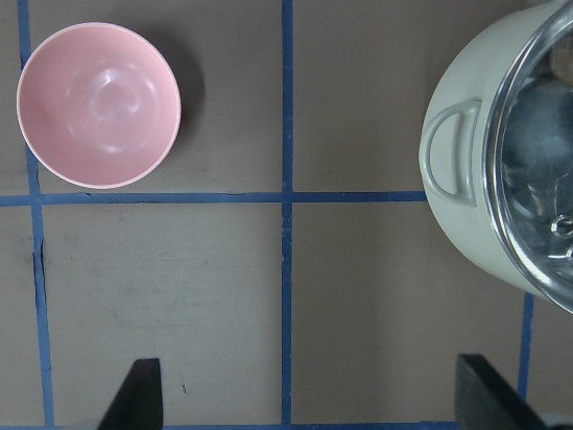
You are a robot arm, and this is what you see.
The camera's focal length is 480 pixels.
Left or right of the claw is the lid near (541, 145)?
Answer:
right
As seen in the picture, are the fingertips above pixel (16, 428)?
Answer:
yes
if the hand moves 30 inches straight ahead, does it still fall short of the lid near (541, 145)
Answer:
no
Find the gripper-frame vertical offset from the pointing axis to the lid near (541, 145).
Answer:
up: 2.9 inches
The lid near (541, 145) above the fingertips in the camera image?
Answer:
yes
